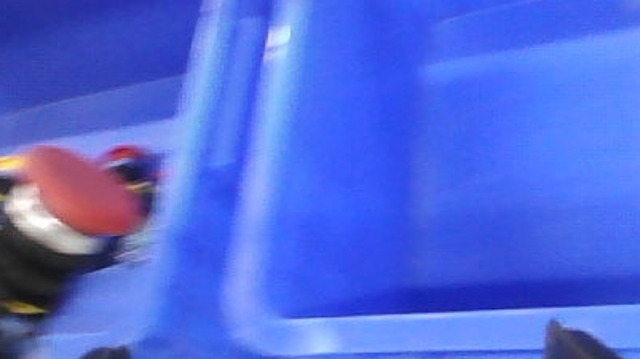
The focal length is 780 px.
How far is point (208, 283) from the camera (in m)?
0.401
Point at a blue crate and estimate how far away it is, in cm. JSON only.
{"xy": [551, 88], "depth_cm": 51.2}
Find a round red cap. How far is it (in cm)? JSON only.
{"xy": [90, 198], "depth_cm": 22.9}
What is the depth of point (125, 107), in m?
0.712
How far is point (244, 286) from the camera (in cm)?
33.6
